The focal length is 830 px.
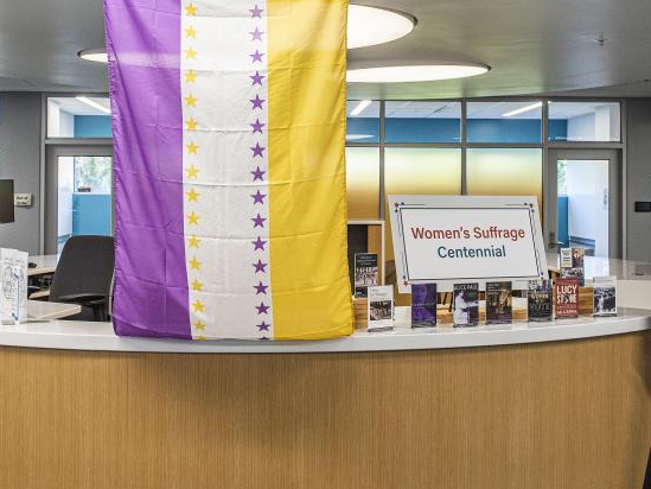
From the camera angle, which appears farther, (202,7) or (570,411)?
(570,411)

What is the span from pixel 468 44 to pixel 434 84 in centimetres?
244

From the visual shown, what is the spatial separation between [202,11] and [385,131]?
319 inches

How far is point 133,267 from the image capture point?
2838mm

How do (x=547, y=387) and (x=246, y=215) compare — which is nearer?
(x=246, y=215)

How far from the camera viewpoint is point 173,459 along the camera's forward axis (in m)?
3.10

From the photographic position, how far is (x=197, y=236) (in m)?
2.76

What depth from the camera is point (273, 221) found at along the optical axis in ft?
9.00

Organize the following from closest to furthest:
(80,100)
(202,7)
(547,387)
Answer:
(202,7)
(547,387)
(80,100)

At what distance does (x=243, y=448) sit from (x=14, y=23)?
3814 mm

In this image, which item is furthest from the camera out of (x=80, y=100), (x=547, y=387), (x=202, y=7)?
(x=80, y=100)

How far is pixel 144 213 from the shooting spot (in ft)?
9.14

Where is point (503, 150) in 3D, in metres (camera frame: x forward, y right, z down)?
(10.75, 2.32, -1.23)

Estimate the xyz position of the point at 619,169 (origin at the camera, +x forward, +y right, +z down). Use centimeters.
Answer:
(1079, 383, -99)

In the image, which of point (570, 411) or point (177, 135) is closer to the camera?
point (177, 135)

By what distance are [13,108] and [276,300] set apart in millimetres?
8755

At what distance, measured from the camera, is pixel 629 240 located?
35.1 feet

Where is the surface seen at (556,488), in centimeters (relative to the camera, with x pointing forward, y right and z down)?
(342, 93, 98)

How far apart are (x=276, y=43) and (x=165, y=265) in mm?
836

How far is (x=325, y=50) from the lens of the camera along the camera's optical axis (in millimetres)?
2724

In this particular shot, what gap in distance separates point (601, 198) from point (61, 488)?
9.10 meters

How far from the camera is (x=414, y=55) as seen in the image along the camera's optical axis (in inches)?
282

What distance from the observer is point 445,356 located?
324 cm
